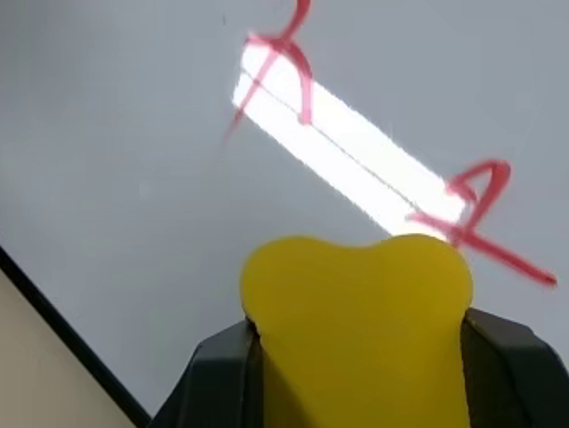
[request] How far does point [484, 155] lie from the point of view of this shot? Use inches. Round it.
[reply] 6 inches.
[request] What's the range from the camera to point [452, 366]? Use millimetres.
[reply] 90 millimetres.
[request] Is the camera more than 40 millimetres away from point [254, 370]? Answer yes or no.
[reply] Yes.
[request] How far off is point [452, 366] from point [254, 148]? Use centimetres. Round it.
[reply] 10 centimetres.
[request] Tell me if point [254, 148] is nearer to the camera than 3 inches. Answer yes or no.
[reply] No.
